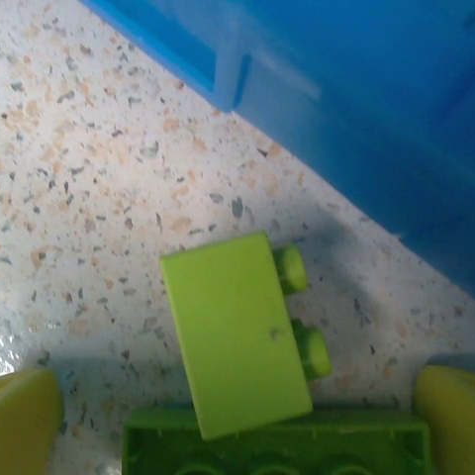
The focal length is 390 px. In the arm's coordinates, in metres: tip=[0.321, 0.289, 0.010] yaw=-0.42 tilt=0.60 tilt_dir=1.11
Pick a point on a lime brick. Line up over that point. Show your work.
Lime brick: pixel (237, 332)
Spot straight below the gripper: (233, 385)
Offset right in the picture ≈ 0.001 m
Offset up in the picture ≈ 0.016 m
Picture right, in the arm's axes = (cos(yaw), sin(yaw)) = (cos(-0.42), sin(-0.42)) = (0.913, -0.408)
Picture up, in the arm's axes = (-sin(yaw), cos(yaw)) = (0.408, 0.913)
Move = offset right × picture right + offset up × picture up = 0.001 × (0.913, -0.408) + 0.016 × (0.408, 0.913) = (0.007, 0.014) m
Target = tip + move = (0.321, 0.289) + (0.007, 0.014) = (0.328, 0.303) m
Distance to move = √(0.007² + 0.014²) = 0.016 m
Lined up before the move (within 0.02 m)? 0.016 < 0.02, so yes
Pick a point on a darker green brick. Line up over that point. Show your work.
Darker green brick: pixel (276, 445)
Spot straight below the gripper: (233, 385)
Offset right in the picture ≈ 0.010 m
Offset up in the picture ≈ -0.012 m
Picture right, in the arm's axes = (cos(yaw), sin(yaw)) = (cos(-0.42), sin(-0.42)) = (0.913, -0.408)
Picture up, in the arm's axes = (-sin(yaw), cos(yaw)) = (0.408, 0.913)
Move = offset right × picture right + offset up × picture up = 0.010 × (0.913, -0.408) + (-0.012) × (0.408, 0.913) = (0.004, -0.015) m
Target = tip + move = (0.321, 0.289) + (0.004, -0.015) = (0.325, 0.274) m
Distance to move = √(0.004² + (-0.015)²) = 0.016 m
Lined up before the move (within 0.02 m)? 0.016 < 0.02, so yes
